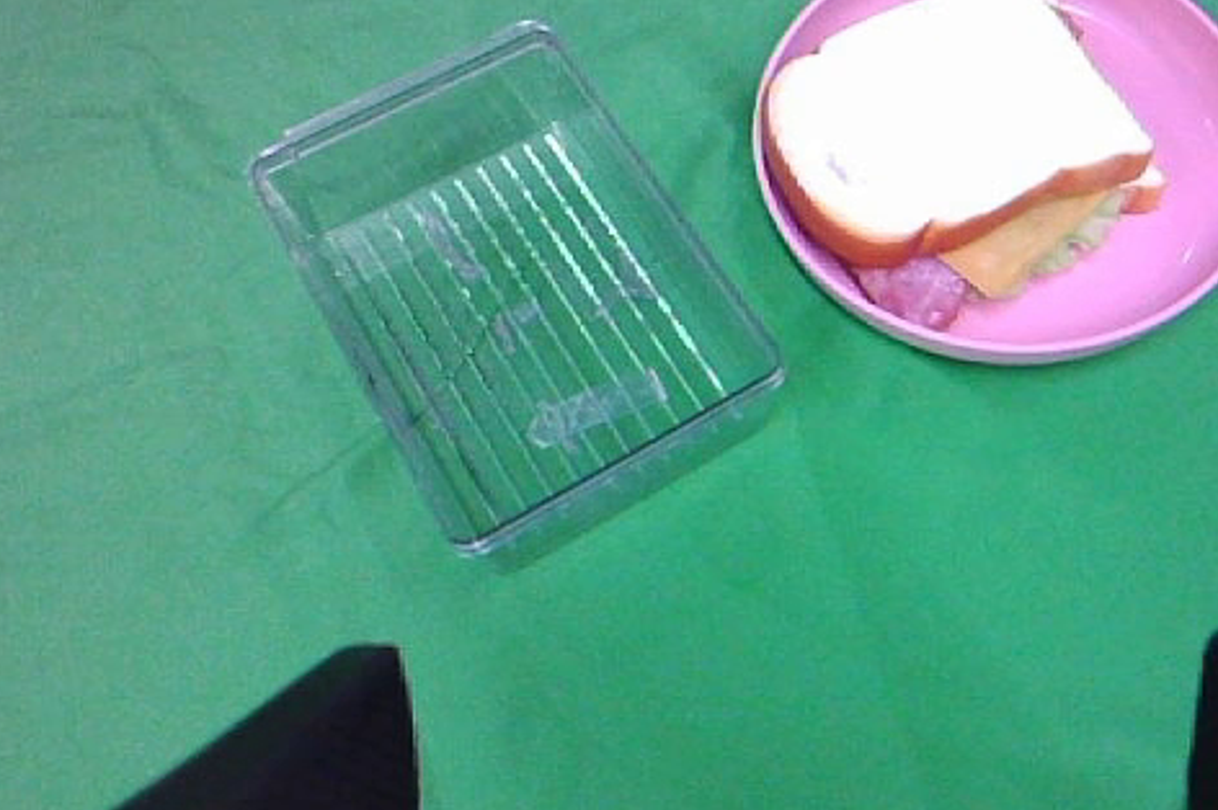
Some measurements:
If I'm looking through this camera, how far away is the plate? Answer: 55.4 centimetres
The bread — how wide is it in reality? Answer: 13.2 centimetres
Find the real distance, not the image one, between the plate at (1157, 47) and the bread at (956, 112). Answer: 12.0 centimetres
